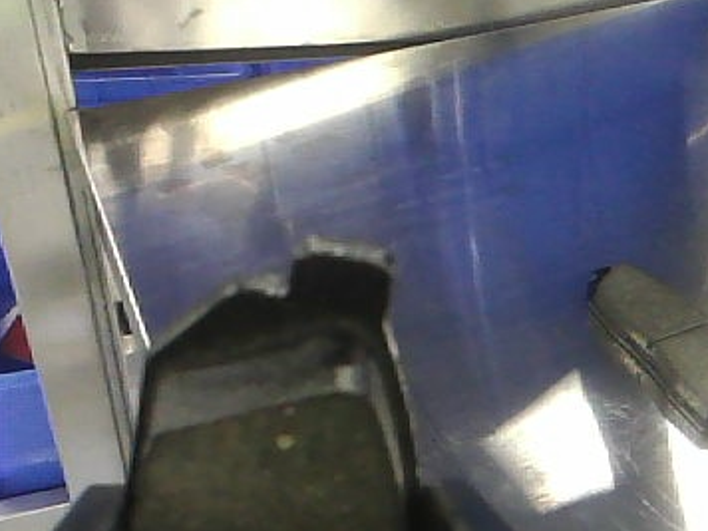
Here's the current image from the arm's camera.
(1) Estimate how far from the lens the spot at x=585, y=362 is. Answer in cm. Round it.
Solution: ~44 cm.
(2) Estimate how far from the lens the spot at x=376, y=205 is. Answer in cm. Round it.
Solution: ~53 cm.
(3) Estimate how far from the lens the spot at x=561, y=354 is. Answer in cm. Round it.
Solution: ~44 cm.
